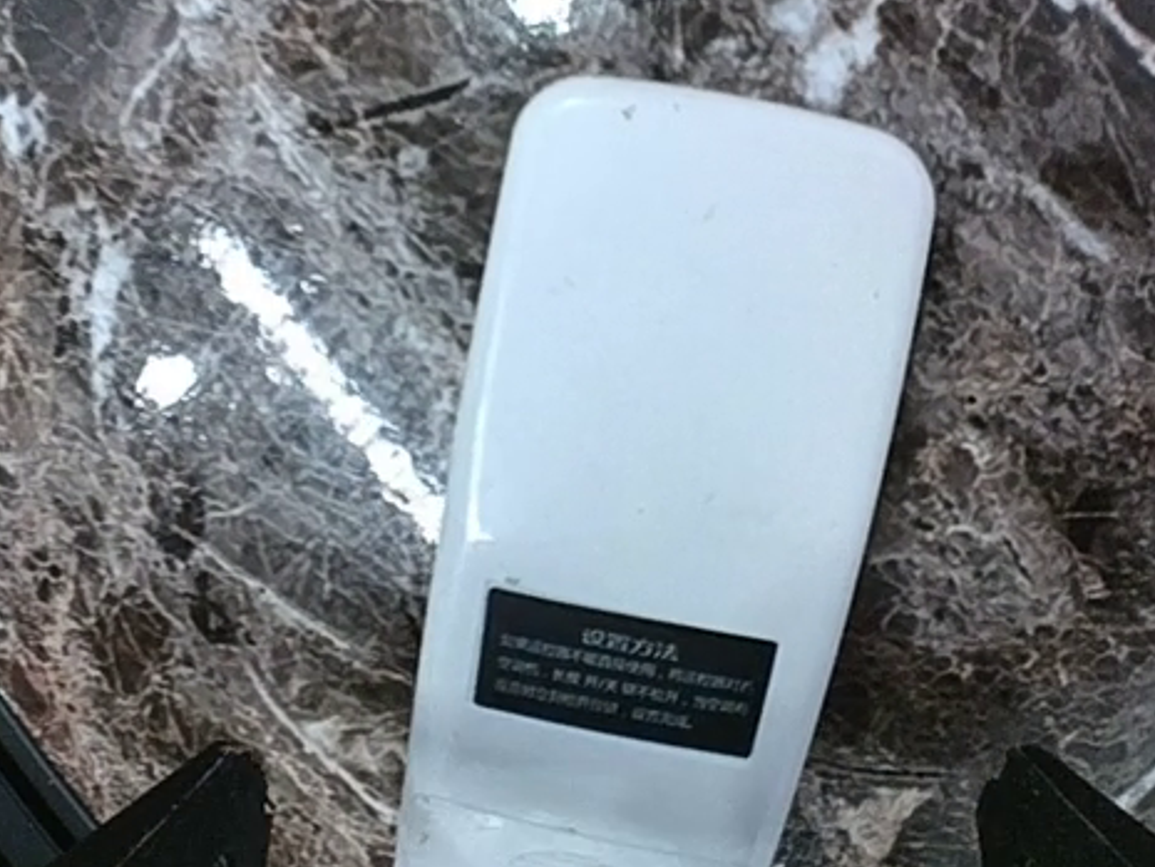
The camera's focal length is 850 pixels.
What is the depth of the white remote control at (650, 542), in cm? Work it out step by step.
True size ≈ 5.2 cm
Edge pixels: (445, 503), (855, 581)
Size in the image = √((855 − 445)² + (581 − 503)²) = 417 px
Distance from the camera = focal length × true size ÷ size in the image = 850 × 5.2 ÷ 417 = 10.6 cm
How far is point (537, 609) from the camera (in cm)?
10.4
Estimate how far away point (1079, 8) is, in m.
0.110
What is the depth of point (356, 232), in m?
0.122
